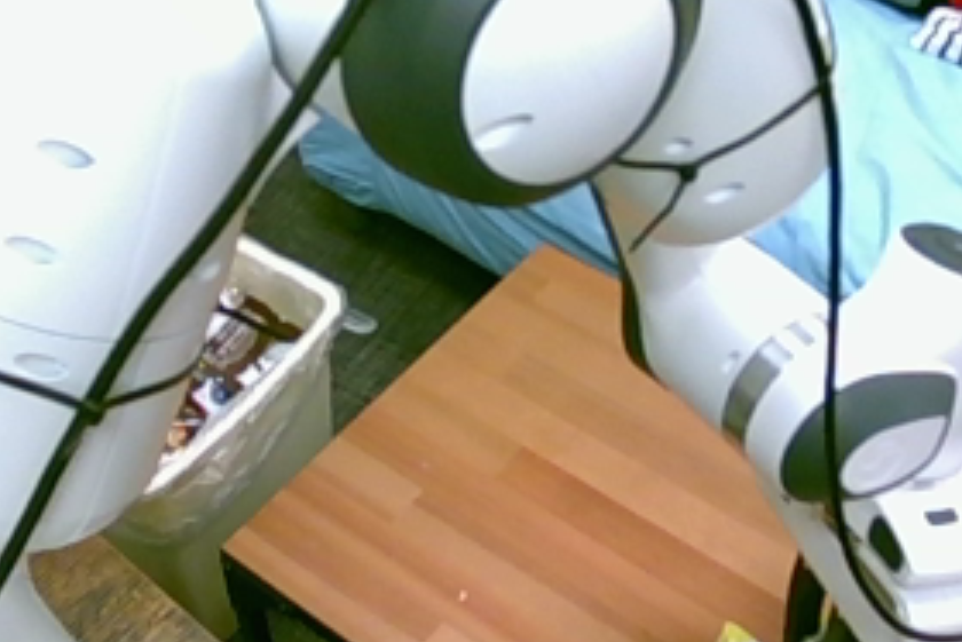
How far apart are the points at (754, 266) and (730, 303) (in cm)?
3.4
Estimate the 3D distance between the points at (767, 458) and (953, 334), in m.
0.116
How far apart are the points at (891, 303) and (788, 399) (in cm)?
7.8
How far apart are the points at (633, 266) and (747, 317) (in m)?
0.067
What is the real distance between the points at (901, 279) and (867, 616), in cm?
22.5
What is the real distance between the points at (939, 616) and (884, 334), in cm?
17.9
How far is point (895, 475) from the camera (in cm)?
70.0
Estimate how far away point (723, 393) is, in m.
0.715
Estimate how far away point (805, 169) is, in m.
0.524
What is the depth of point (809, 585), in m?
0.886
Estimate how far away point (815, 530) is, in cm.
85.9
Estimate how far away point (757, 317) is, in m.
0.713
